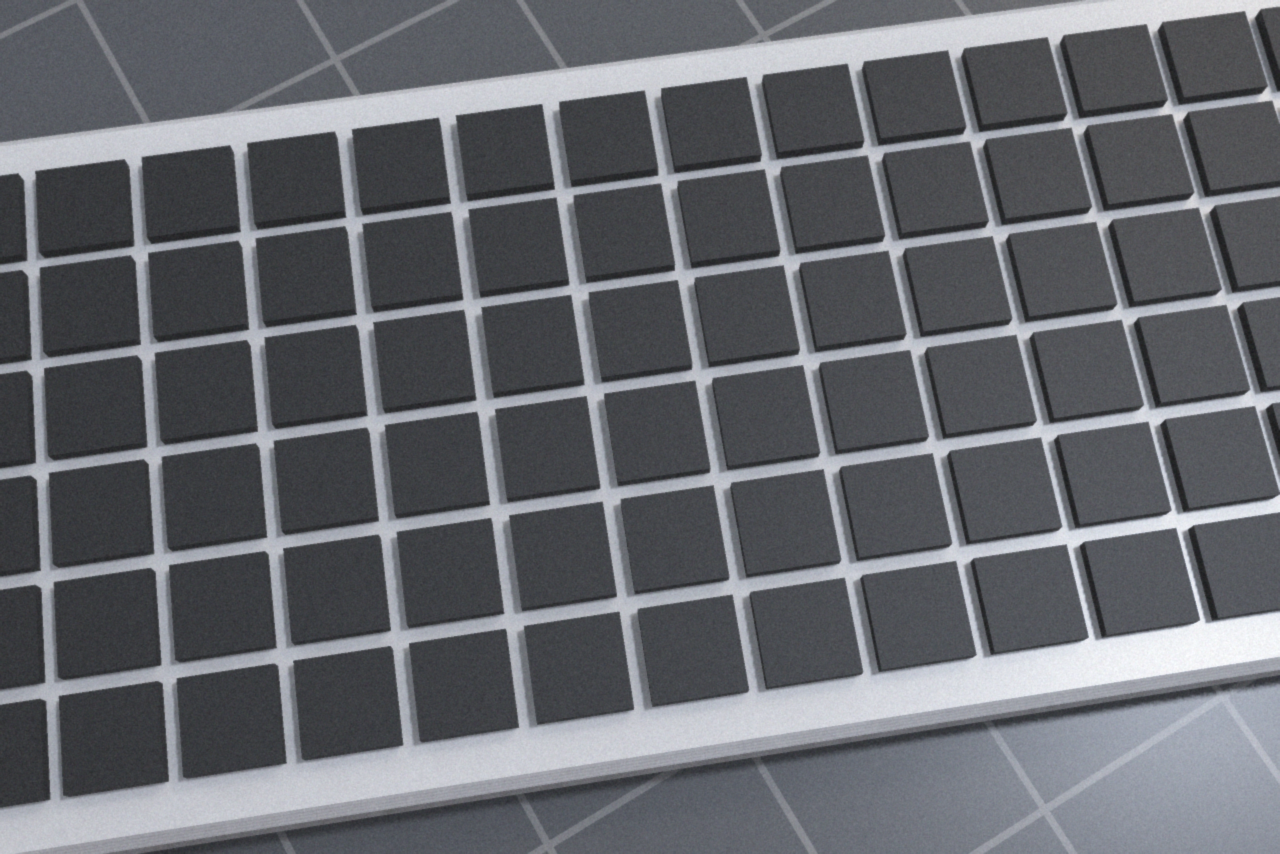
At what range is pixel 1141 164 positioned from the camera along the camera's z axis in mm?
287

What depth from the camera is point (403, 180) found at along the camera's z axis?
0.284m

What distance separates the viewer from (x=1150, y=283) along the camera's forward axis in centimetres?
28.0

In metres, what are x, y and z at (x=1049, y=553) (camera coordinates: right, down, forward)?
(0.069, 0.021, 0.265)

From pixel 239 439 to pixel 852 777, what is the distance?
0.395ft

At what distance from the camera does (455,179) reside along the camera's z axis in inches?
11.33

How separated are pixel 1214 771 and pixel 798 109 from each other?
13.8 cm

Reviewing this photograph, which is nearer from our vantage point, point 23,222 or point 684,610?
point 684,610

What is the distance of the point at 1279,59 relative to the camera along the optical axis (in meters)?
0.294

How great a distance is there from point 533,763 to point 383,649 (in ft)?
0.101

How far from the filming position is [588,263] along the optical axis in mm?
280

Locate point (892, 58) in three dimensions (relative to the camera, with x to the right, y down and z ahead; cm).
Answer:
(4.7, -6.8, 29.3)

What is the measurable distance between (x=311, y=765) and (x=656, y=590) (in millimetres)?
63

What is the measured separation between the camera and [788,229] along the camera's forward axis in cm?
28.6

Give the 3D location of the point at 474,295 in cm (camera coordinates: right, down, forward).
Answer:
(-2.9, -2.3, 28.1)

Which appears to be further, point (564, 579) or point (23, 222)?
point (23, 222)

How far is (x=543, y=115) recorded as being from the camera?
0.289 meters

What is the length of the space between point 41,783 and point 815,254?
0.518ft

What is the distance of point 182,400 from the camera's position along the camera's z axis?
0.272 meters
